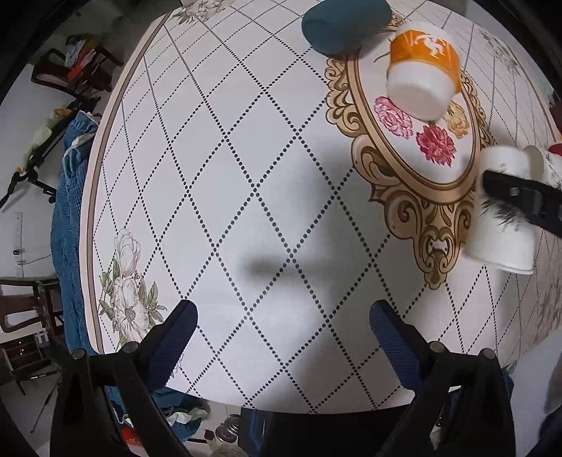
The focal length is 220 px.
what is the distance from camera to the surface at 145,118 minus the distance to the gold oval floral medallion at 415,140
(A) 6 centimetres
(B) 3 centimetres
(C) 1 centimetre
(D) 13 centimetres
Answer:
(A) 6 centimetres
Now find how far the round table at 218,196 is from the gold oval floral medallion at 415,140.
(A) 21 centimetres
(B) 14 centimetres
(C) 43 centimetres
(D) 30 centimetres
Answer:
(D) 30 centimetres
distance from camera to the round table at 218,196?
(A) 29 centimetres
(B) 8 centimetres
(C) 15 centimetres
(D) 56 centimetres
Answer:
(A) 29 centimetres
